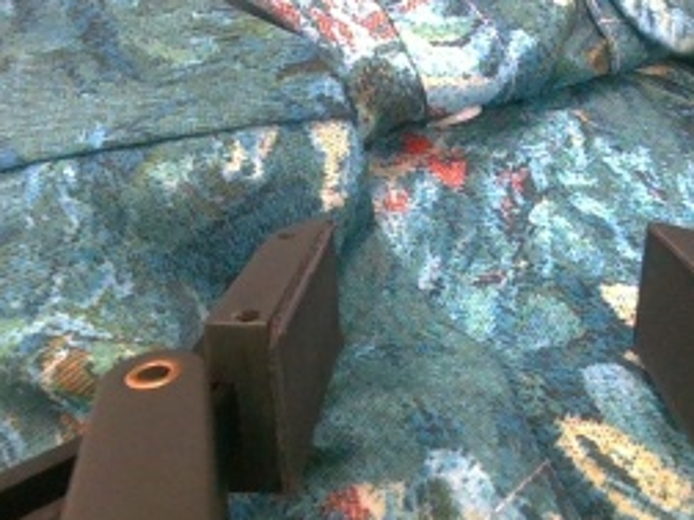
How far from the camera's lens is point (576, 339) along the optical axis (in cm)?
10.3

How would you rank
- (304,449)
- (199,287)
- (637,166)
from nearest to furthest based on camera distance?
(304,449) < (199,287) < (637,166)

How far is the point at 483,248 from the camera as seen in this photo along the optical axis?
0.116 m

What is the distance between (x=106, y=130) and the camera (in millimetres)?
102

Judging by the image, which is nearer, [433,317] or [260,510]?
[260,510]

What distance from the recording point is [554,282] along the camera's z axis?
0.360 feet

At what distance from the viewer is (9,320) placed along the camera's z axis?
0.096 meters

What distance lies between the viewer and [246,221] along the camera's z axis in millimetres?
104

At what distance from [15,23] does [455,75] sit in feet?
0.258

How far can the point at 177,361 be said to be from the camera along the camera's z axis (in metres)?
0.067

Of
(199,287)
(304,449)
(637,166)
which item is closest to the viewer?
(304,449)

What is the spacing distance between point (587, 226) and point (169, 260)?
7.9 centimetres

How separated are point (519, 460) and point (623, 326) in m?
0.036

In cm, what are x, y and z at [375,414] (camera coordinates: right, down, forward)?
(0.4, 2.2, 8.5)

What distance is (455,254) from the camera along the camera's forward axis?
116mm

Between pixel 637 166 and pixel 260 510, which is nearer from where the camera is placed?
pixel 260 510

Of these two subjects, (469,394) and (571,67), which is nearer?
(469,394)

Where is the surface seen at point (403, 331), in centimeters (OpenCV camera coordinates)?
(1.0, 1.2, 10.5)

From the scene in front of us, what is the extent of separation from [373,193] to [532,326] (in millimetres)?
43

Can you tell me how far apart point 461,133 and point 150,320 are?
3.02 inches

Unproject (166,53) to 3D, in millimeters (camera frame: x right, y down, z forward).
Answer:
(-30, -35, 106)

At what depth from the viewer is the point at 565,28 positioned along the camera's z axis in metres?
0.124

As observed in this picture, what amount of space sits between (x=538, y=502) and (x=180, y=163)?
0.076 m
